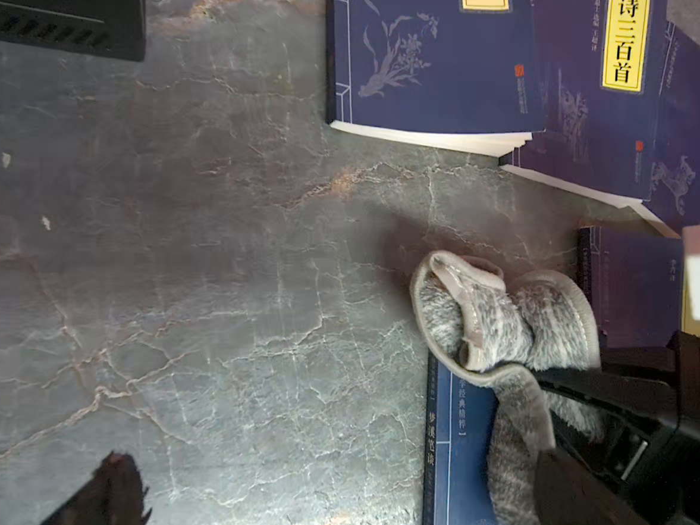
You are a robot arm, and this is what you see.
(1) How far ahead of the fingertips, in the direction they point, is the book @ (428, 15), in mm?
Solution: 218 mm
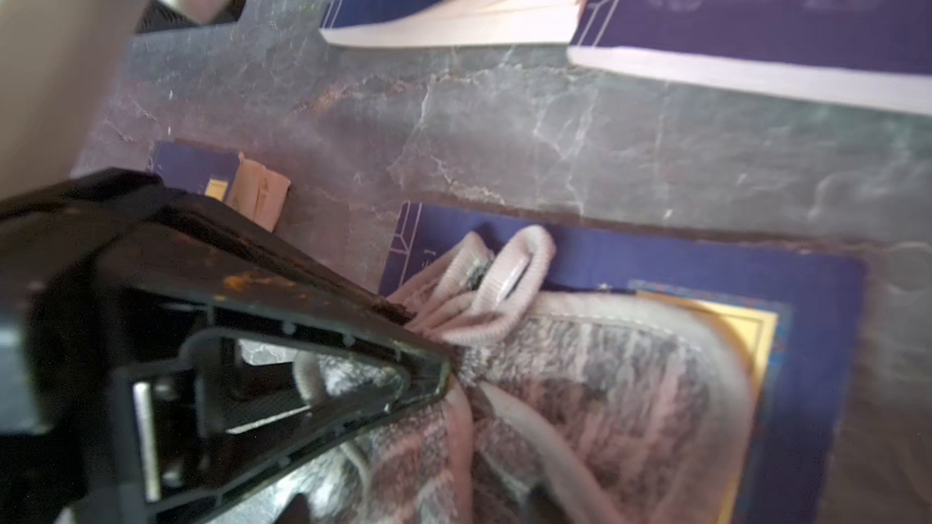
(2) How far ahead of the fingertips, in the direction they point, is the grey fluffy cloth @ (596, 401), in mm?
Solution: 25 mm
